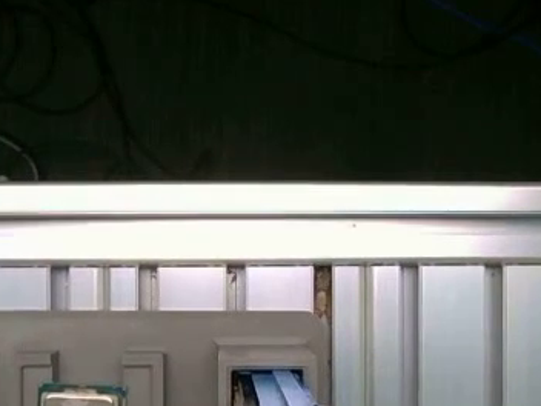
Give me the depth of pixel x=509, y=231.
Answer:
285mm.
Give me the depth of the grey fixture tray at pixel x=185, y=336.
Answer:
264mm.
Give me the depth of pixel x=363, y=354.
Answer:
276mm.
